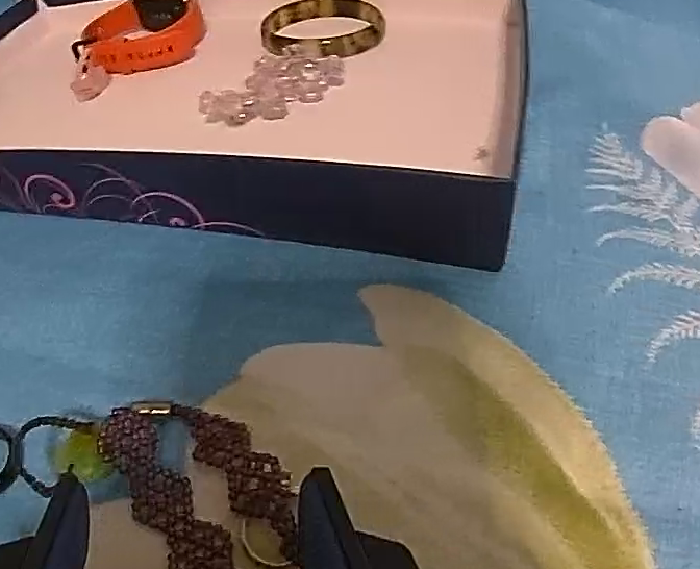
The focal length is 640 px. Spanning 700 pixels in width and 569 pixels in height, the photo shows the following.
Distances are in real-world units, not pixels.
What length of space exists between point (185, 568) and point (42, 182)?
14.8 cm

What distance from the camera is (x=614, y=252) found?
0.616 ft

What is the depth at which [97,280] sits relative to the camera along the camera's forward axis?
19.2cm

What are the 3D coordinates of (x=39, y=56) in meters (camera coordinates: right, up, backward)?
(-0.178, 0.141, -0.333)

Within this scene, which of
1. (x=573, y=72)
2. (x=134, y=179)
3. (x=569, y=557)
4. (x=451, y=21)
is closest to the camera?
(x=569, y=557)

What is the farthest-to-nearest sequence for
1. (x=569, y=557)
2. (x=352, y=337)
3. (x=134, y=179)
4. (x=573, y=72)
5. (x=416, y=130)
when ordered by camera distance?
(x=573, y=72)
(x=416, y=130)
(x=134, y=179)
(x=352, y=337)
(x=569, y=557)

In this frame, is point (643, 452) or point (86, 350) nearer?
point (643, 452)

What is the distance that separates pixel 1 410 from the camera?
0.157m

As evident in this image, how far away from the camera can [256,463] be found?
14.3 centimetres

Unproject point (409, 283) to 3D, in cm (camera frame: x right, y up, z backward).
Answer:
(1.7, 0.0, -18.2)

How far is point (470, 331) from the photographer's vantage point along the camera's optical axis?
169mm

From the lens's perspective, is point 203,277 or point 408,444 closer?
point 408,444

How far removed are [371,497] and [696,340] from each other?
0.336 feet

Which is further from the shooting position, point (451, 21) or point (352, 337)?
point (451, 21)

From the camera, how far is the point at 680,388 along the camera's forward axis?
0.151 meters

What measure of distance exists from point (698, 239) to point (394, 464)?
0.426ft

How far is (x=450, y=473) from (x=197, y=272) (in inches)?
3.87

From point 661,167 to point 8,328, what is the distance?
0.771 feet

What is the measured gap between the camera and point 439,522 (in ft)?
0.431

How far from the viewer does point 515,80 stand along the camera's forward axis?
228mm

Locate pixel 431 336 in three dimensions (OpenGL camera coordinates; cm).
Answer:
(2.2, -1.3, -16.8)

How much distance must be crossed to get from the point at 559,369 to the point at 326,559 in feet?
0.285

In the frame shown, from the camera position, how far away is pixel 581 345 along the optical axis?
163 mm
